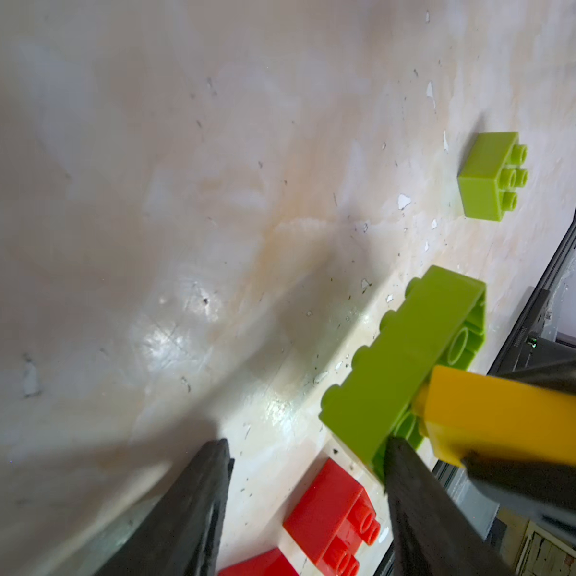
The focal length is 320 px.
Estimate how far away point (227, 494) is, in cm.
10.0
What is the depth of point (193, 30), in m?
0.07
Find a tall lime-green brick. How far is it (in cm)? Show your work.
Pixel: (431, 332)
Edges: (350, 449), (475, 280)
Apparent size = √((475 − 350)² + (449 − 280)²) = 210 px
Actual size ≈ 6.4 cm
Depth = focal length × actual size ÷ apparent size = 320 × 6.4 ÷ 210 = 9.8 cm
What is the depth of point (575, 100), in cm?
32.1
